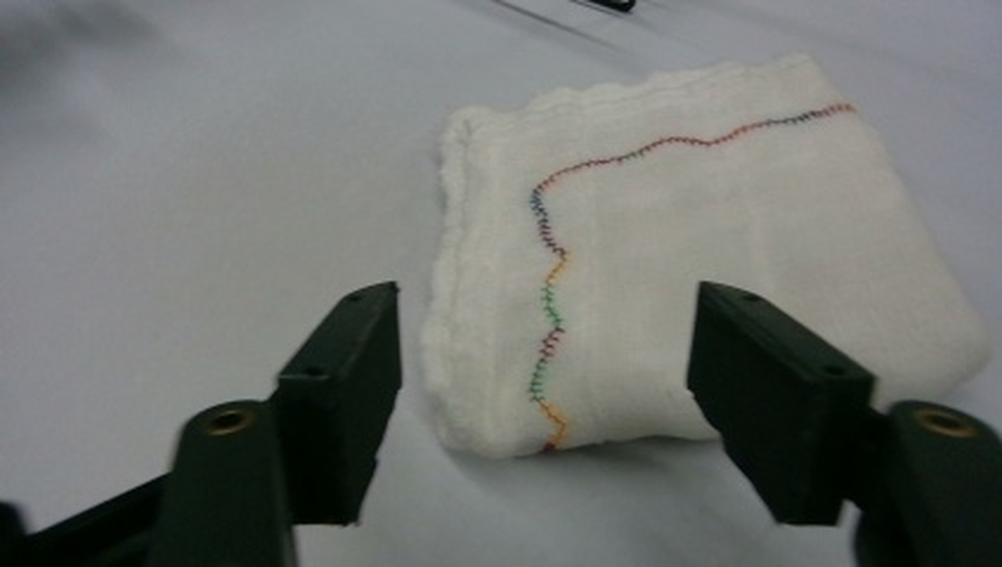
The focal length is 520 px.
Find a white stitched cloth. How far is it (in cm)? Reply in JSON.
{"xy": [632, 192], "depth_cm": 16.3}
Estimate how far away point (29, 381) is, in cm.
17.4
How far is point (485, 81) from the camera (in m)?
0.233
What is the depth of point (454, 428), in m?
0.136
